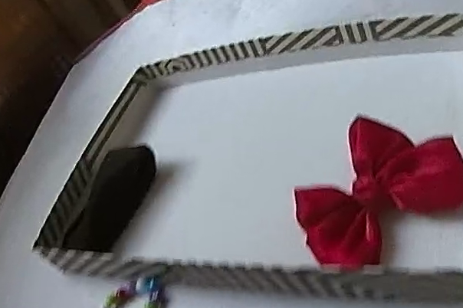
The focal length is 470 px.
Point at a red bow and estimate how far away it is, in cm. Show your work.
Position in the image: (408, 176)
Edges: (305, 232), (447, 136)
Size in the image = √((447 − 305)² + (232 − 136)²) = 171 px
Actual size ≈ 10.3 cm
Depth = focal length × actual size / size in the image = 470 × 10.3 / 171 = 28.3 cm
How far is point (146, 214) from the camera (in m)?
0.37
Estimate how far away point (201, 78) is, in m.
0.45
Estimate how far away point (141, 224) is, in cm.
36.3
